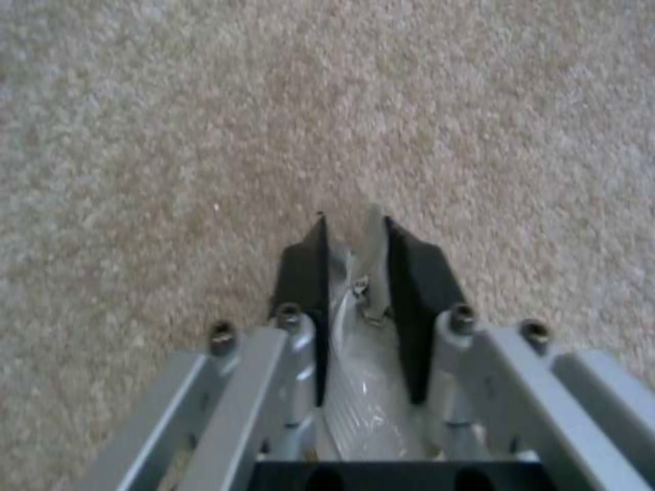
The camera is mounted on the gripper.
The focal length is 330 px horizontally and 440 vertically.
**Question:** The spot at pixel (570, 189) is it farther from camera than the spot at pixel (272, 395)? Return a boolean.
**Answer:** true

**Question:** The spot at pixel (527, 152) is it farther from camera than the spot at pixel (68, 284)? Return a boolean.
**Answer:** true

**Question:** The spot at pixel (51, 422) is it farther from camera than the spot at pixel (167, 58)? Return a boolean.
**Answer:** false

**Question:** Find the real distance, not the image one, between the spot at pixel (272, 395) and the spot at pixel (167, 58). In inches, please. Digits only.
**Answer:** 5.7

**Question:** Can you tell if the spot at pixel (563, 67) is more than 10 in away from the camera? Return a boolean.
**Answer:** false

